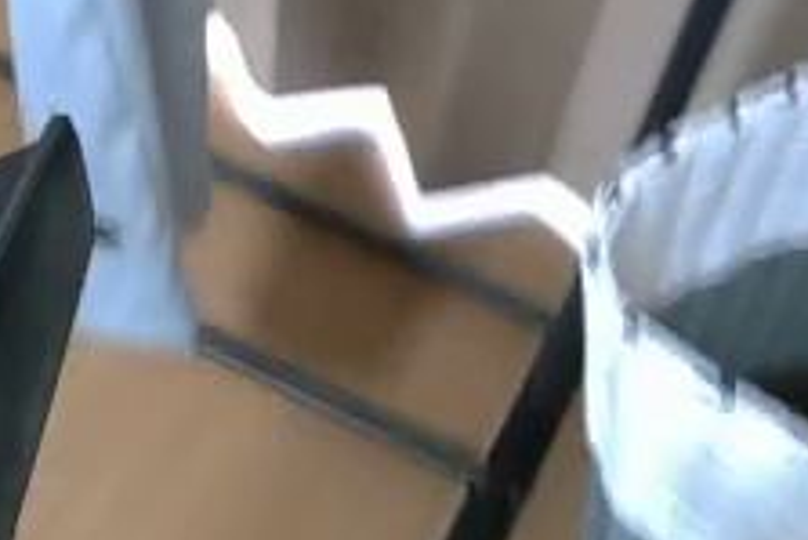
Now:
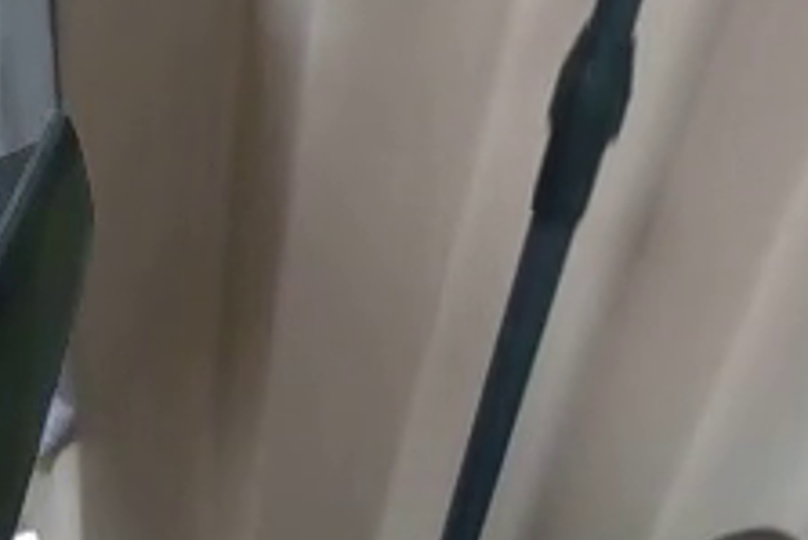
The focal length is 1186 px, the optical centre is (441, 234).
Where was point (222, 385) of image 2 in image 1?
out of view
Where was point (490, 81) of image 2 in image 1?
out of view
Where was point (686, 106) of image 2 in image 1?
out of view
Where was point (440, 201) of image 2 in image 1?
out of view
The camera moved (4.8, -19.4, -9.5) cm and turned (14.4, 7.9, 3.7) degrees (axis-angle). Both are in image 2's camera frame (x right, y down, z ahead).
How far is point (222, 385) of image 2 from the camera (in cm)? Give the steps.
Match in image 1: out of view, so can't triangulate
Depth by eye ~ 96.4 cm
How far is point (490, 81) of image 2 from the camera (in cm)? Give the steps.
Match in image 1: out of view, so can't triangulate
Depth by eye ~ 73.5 cm
